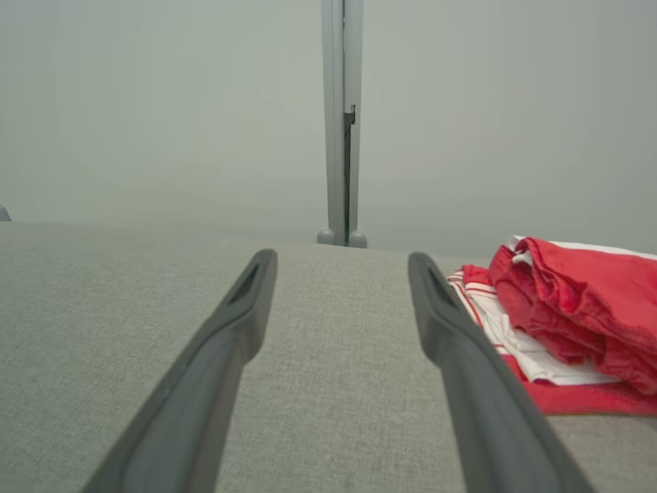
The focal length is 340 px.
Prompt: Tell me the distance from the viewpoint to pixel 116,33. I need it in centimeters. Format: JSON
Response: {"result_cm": 64.8}

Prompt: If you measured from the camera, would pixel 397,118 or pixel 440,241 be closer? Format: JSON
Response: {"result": "pixel 397,118"}

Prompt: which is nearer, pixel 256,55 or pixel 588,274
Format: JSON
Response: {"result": "pixel 588,274"}

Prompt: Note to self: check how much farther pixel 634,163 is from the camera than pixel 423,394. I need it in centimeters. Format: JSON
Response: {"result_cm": 29.9}

